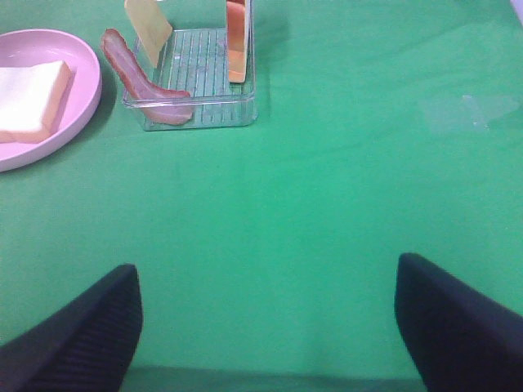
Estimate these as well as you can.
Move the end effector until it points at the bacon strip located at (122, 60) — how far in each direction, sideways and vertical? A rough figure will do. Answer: 13 centimetres left / 4 centimetres up
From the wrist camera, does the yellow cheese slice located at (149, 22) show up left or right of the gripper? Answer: Left
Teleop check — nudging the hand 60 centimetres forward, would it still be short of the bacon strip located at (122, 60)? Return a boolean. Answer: False
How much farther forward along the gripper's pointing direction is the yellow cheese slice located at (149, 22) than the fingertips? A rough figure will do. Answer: 41 centimetres
